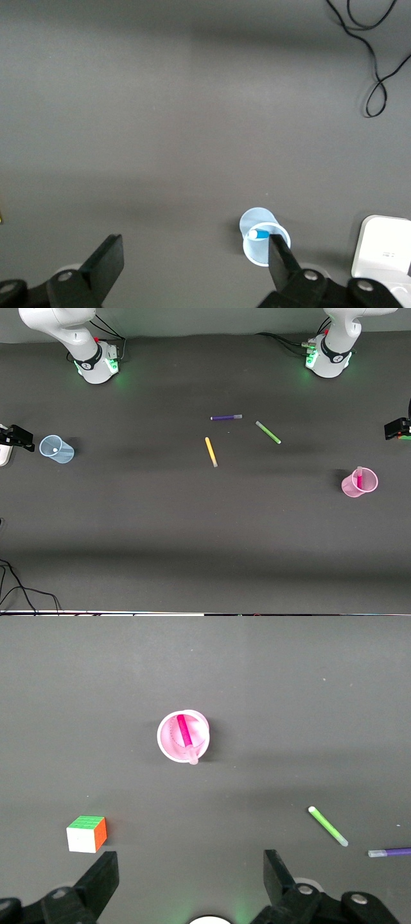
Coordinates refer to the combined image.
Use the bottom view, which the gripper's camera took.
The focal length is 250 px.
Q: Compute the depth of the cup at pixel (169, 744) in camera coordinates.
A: Approx. 47.9 centimetres.
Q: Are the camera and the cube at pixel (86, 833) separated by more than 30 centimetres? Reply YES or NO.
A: YES.
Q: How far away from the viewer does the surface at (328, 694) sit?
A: Approx. 49.0 centimetres.
